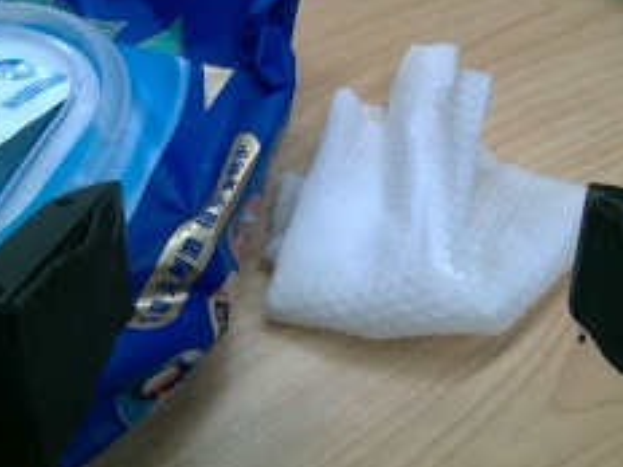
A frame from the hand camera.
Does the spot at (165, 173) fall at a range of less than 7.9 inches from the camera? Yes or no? Yes.
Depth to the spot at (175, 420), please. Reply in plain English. It's 5.5 inches away.
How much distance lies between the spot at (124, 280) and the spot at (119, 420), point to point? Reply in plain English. I get 1.3 inches.
